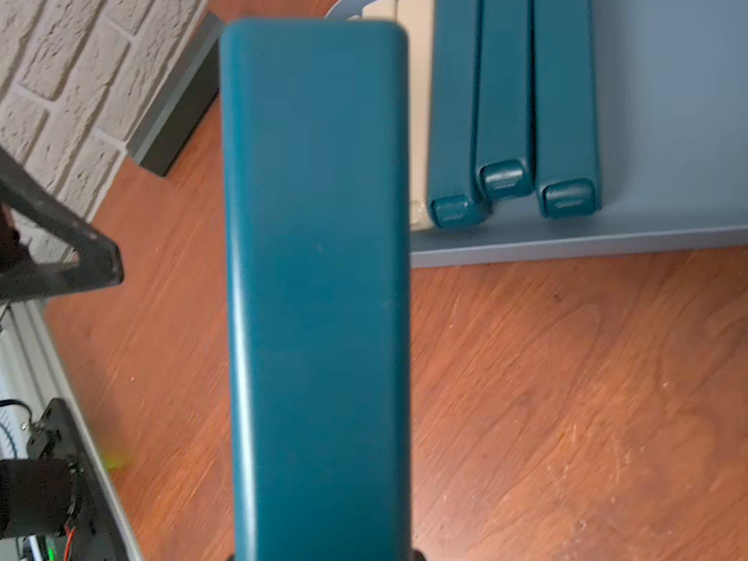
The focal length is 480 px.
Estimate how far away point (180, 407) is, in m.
0.414
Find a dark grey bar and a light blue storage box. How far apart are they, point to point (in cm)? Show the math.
Dark grey bar: at (183, 101), depth: about 47.5 cm
Light blue storage box: at (742, 80), depth: about 22.2 cm
Difference across the image: about 35.7 cm
Depth difference = 47.5 - 22.2 = 25.3 cm
Total distance = sqrt(difference across the image^2 + depth difference^2) = sqrt(35.7^2 + 25.3^2) = 43.8 cm
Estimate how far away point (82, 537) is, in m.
0.434
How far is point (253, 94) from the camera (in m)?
0.066
